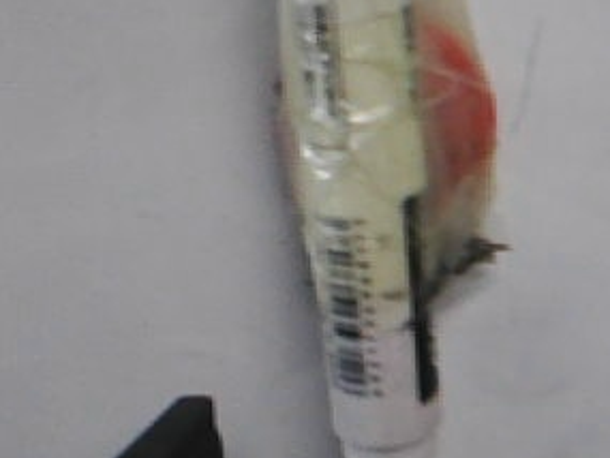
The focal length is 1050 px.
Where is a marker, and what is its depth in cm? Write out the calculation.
Position in the image: (360, 174)
Edge pixels: (294, 154), (421, 141)
Apparent size = sqrt((421 - 294)^2 + (154 - 141)^2) = 128 px
Actual size: about 1.6 cm
Depth = focal length * actual size / apparent size = 1050 * 1.6 / 128 = 13.1 cm
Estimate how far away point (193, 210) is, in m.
0.147
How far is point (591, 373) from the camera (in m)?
0.164
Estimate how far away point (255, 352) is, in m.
0.153
